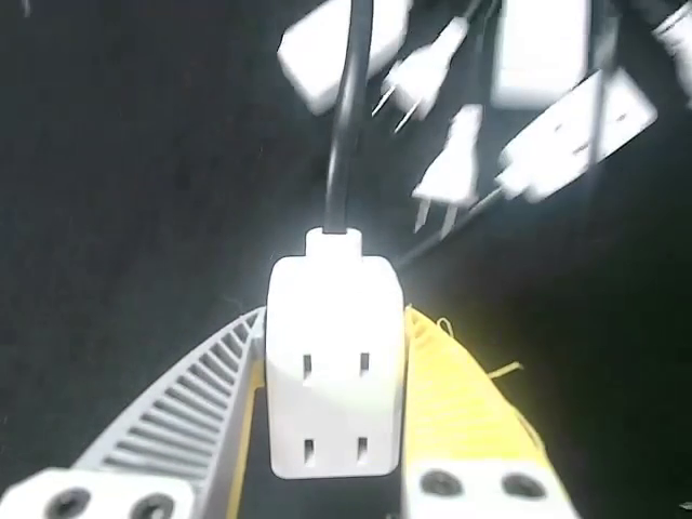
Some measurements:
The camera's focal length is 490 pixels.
Operator: So how far away from us is pixel (252, 500) in this picture?
[A] 12.4 centimetres [B] 21.2 centimetres
Robot: B
Operator: So how far away from us is pixel (401, 251) in this picture?
[A] 21.4 centimetres [B] 43.7 centimetres [C] 89.3 centimetres
Robot: A
Operator: So how far away from us is pixel (146, 158) in this picture?
[A] 23.5 centimetres [B] 36.0 centimetres [C] 55.1 centimetres
Robot: A
